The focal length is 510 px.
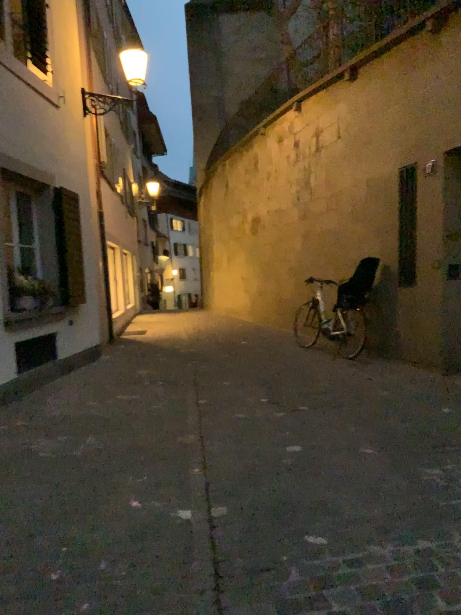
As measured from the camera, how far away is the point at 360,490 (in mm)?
2893

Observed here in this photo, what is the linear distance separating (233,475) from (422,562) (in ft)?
4.38

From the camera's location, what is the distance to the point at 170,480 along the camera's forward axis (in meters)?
3.21

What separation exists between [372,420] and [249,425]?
0.99 meters

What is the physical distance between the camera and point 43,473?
3.30m

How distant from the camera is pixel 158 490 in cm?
308

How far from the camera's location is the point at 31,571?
223 cm

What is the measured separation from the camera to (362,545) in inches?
92.6

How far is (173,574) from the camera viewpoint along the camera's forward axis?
2.22 metres

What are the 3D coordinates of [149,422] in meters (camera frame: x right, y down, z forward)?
(-0.68, 1.03, 4.32)

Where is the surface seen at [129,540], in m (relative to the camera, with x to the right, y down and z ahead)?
(-0.49, 1.18, 2.51)

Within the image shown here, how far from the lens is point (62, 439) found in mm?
3889

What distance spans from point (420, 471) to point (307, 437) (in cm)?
95

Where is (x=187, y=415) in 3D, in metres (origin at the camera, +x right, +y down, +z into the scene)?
(-0.38, 1.02, 4.55)

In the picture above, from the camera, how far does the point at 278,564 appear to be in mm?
2256
